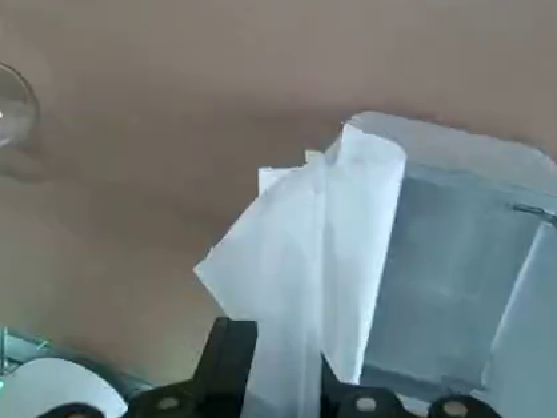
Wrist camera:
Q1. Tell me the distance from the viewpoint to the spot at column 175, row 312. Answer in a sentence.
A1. The distance from the camera to the spot at column 175, row 312 is 48.0 cm.

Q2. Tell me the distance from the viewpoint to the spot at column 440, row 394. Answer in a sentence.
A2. The distance from the camera to the spot at column 440, row 394 is 31.7 cm.

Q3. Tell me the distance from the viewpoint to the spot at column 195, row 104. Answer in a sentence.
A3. The distance from the camera to the spot at column 195, row 104 is 39.5 cm.

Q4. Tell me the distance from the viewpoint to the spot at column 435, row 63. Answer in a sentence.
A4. The distance from the camera to the spot at column 435, row 63 is 33.9 cm.

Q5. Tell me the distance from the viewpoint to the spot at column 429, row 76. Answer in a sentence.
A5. The distance from the camera to the spot at column 429, row 76 is 34.3 cm.

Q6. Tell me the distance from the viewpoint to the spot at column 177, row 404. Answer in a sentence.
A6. The distance from the camera to the spot at column 177, row 404 is 10.8 cm.

